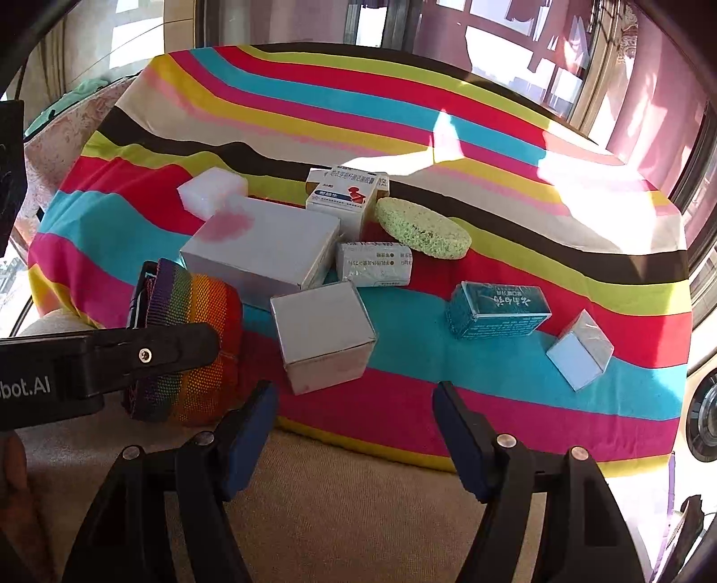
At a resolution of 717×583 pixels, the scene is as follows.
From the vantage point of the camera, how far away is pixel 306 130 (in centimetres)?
33.3

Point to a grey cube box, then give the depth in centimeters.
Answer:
(323,340), 11.2 centimeters

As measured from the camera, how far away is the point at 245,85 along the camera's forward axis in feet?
1.083

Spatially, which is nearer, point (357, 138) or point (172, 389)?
point (172, 389)

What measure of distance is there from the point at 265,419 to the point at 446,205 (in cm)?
26.1

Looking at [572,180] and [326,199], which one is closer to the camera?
[326,199]

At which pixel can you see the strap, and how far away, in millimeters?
(203,305), 115 millimeters

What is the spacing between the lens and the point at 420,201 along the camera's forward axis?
262 mm

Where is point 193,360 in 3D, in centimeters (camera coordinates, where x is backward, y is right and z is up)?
(-9.4, -6.2, -2.0)

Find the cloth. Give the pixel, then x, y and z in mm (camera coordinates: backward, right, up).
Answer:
(493, 403), at (-147, 86, -57)

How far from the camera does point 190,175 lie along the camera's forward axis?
0.222 meters

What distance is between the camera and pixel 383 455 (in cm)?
12.7

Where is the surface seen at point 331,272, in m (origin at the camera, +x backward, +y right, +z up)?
(-0.179, -0.014, 0.024)

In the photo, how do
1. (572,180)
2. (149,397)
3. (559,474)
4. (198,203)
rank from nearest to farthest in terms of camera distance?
(559,474)
(149,397)
(198,203)
(572,180)

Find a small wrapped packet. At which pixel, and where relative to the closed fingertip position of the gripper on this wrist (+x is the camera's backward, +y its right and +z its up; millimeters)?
(374, 265), offset (-37, 12, 64)

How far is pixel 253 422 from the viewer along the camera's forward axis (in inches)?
3.41

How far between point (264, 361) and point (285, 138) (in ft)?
1.026

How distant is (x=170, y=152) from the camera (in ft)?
0.784

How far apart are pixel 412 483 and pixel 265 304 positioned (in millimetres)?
130

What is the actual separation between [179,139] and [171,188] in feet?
0.424

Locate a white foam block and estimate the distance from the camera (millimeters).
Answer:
[210, 192], 195 millimeters

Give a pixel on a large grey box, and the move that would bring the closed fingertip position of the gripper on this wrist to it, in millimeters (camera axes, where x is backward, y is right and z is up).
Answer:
(265, 247), offset (-23, -52, 73)

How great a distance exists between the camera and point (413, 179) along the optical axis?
0.949 feet
